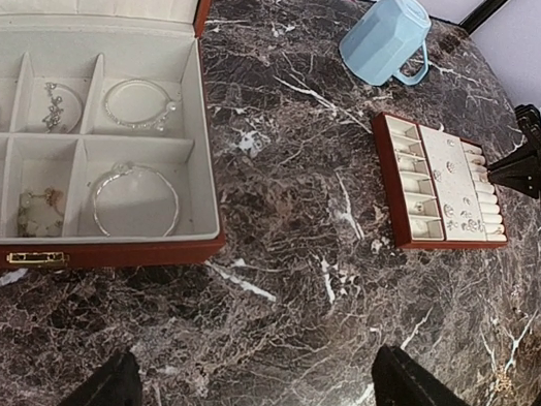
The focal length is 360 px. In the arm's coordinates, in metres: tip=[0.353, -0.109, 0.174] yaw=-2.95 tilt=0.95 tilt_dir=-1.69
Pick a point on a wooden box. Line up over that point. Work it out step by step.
Wooden box: pixel (443, 205)
Going straight down, the gripper lands at: (170, 356)
Offset right in the picture ≈ 0.288 m
Offset up in the picture ≈ 0.144 m
Picture right, in the arm's axes = (cos(yaw), sin(yaw)) = (cos(-2.95), sin(-2.95)) = (-0.982, -0.190)
Picture up, in the arm's axes = (-sin(yaw), cos(yaw)) = (0.190, -0.982)
Move = offset right · picture right + offset up · picture up = 0.288 · (-0.982, -0.190) + 0.144 · (0.190, -0.982) = (-0.255, -0.196) m
Target = tip + move = (0.353, -0.109) + (-0.255, -0.196) = (0.098, -0.305) m
Distance to move = √((-0.255)² + (-0.196)²) = 0.322 m
Lined up already (within 0.02 m)? 0.322 ≥ 0.02, so no
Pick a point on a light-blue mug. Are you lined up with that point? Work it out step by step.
Light-blue mug: pixel (395, 26)
Going straight down, the gripper lands at: (170, 356)
Offset right in the picture ≈ 0.206 m
Offset up in the picture ≈ 0.327 m
Picture right, in the arm's axes = (cos(yaw), sin(yaw)) = (cos(-2.95), sin(-2.95)) = (-0.982, -0.190)
Picture up, in the arm's axes = (-sin(yaw), cos(yaw)) = (0.190, -0.982)
Move = offset right · picture right + offset up · picture up = 0.206 · (-0.982, -0.190) + 0.327 · (0.190, -0.982) = (-0.140, -0.360) m
Target = tip + move = (0.353, -0.109) + (-0.140, -0.360) = (0.213, -0.469) m
Distance to move = √((-0.140)² + (-0.360)²) = 0.386 m
Lined up (within 0.02 m)? 0.386 ≥ 0.02, so no
